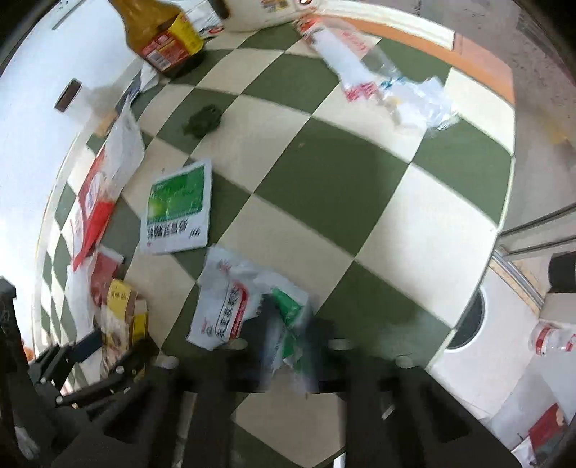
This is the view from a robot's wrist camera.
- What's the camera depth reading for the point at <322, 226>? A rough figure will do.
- 0.13 meters
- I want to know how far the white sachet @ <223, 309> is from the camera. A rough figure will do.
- 0.14 meters
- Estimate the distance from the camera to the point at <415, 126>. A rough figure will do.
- 0.12 meters
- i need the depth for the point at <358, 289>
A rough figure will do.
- 0.12 meters
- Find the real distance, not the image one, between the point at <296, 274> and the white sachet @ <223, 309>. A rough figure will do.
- 0.05 meters
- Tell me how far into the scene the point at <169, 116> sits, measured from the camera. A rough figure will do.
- 0.19 meters
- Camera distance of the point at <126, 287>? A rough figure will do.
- 0.14 meters
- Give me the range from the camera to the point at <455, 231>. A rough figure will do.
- 0.11 meters
